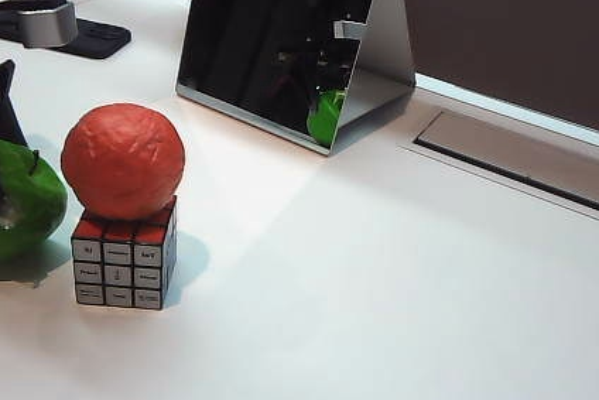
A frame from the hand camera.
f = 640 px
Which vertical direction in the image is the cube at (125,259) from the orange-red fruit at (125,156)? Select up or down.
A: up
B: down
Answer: B
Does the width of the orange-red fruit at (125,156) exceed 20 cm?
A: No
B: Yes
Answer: A
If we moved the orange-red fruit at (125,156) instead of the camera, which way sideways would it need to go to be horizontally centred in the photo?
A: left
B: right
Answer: B
